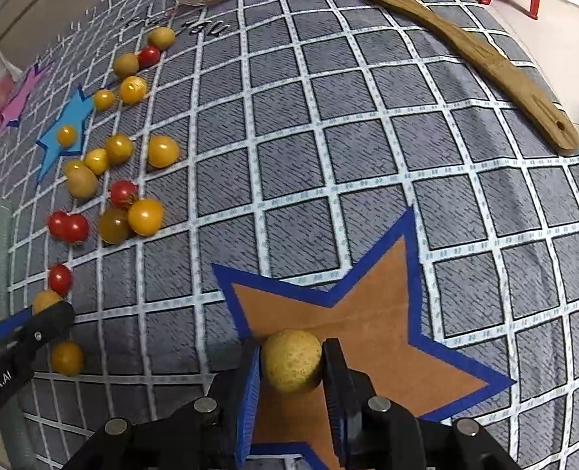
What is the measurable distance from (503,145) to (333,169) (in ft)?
0.362

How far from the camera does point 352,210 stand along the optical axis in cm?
15.1

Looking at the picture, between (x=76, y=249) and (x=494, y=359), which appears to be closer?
(x=494, y=359)

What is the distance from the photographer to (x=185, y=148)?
7.31 inches

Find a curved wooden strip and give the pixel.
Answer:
(466,44)

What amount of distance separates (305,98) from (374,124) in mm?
47

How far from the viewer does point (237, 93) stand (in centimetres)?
19.0

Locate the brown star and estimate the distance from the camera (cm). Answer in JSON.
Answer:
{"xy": [360, 325], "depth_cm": 13.5}

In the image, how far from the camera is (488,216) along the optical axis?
136 mm

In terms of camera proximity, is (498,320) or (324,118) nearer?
(498,320)

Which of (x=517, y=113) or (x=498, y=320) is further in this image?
(x=517, y=113)

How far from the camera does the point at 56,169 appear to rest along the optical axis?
0.743ft

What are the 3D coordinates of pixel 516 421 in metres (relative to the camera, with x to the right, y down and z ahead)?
(0.124, 0.095, 0.101)

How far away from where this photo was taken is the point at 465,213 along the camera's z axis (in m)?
0.139

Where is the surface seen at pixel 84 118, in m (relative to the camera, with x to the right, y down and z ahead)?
(-0.208, -0.127, 0.237)

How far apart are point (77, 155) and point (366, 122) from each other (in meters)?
0.246

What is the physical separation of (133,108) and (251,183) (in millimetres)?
147

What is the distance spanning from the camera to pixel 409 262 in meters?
0.139

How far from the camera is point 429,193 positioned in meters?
0.146
